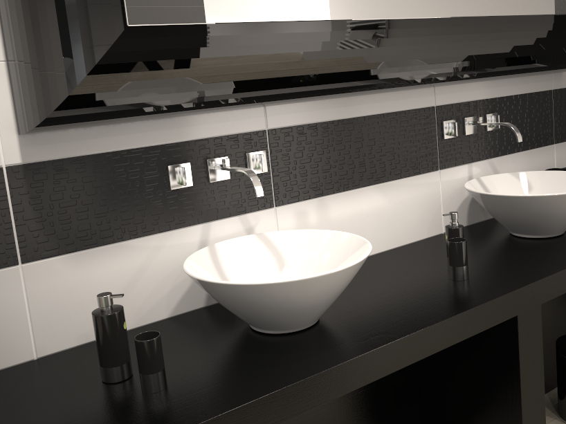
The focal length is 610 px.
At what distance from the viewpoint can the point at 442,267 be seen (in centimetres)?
223

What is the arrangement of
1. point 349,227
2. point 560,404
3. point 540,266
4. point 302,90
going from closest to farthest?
point 302,90 < point 540,266 < point 349,227 < point 560,404

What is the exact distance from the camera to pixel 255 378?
1.53 m

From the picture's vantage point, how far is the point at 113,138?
1.83 meters

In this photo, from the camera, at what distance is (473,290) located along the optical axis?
1969mm

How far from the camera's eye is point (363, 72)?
81.7 inches

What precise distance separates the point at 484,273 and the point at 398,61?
80 centimetres

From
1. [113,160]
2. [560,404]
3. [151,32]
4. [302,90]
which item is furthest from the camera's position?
[560,404]

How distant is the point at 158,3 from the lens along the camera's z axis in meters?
1.59

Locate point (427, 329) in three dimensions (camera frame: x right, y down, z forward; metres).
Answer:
(0.40, 0.33, 1.72)

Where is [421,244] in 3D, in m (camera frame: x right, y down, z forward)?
(0.58, 0.13, 2.56)

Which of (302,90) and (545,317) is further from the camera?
(545,317)

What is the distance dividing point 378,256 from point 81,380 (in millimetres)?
1255

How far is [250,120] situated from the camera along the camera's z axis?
2.09 metres

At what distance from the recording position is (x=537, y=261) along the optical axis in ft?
7.16

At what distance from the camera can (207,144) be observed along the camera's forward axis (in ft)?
6.59

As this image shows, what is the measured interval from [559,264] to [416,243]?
0.60 metres

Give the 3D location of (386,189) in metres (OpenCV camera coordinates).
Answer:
(0.42, -0.09, 2.48)

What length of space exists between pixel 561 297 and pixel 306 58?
1.85m

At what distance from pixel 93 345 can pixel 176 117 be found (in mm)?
737

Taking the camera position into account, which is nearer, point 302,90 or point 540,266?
point 302,90

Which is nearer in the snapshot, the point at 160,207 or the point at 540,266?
the point at 160,207

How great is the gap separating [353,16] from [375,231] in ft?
2.91
